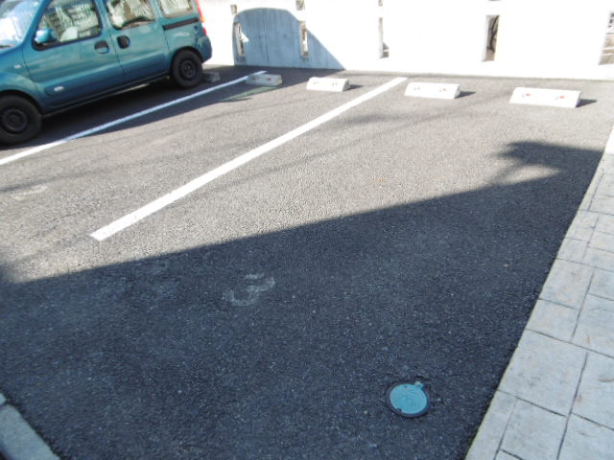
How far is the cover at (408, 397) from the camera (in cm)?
154.5
